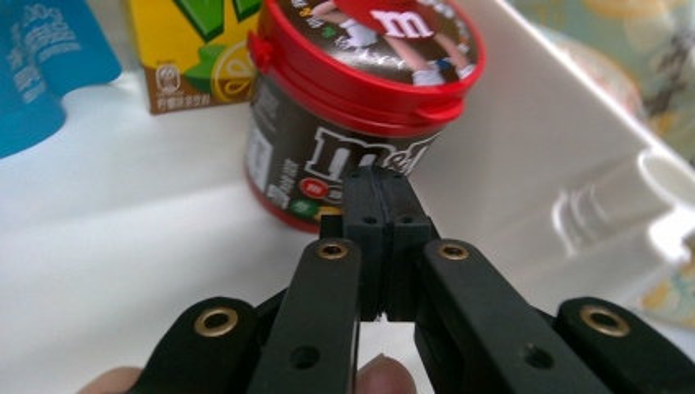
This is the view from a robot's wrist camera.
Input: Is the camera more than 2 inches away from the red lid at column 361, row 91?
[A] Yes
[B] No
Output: [A]
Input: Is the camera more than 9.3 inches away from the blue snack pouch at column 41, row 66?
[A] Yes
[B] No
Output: [B]
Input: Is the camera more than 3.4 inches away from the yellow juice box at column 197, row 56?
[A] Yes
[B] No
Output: [A]
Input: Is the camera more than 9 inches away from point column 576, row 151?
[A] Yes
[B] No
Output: [B]
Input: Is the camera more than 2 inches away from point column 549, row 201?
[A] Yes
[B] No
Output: [A]
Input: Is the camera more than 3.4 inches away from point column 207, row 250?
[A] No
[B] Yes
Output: [B]
